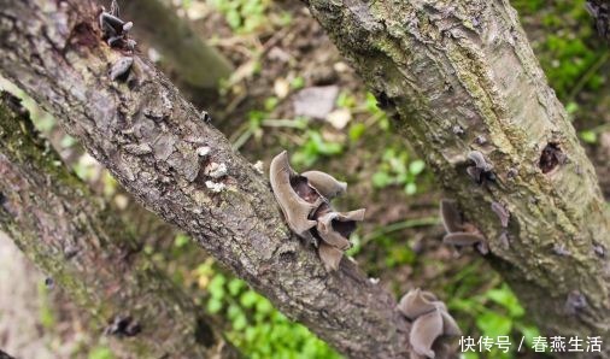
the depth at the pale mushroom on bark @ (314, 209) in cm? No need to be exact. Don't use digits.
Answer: Sixty-four centimetres.
